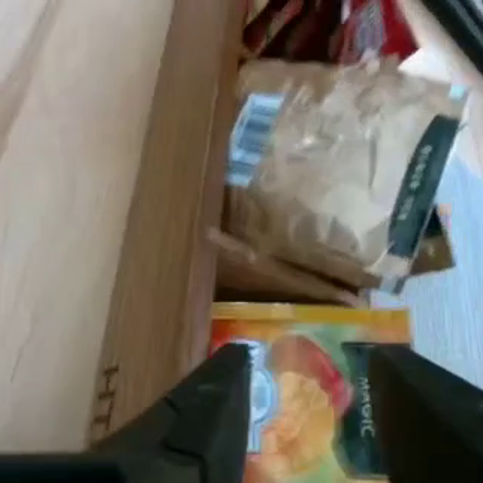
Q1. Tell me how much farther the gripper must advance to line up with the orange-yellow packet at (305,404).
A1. 1.3 cm

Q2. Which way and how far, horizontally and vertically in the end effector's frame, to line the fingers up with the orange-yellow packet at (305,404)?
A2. right by 0.1 cm; down by 2.3 cm

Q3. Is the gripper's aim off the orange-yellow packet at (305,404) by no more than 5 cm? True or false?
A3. true

